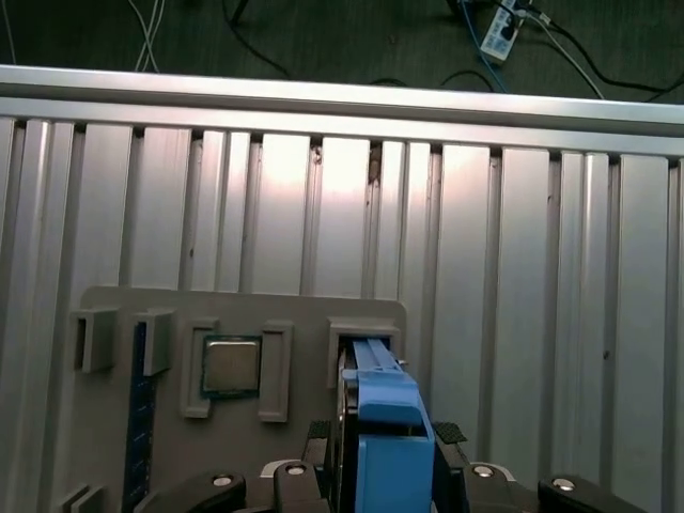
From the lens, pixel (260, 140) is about 11.2 inches away.
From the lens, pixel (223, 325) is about 10.3 inches away.
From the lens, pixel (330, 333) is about 9.1 inches away.
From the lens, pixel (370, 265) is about 10.9 inches away.
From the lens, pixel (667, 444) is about 10.7 inches away.
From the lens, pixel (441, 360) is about 10.7 inches away.
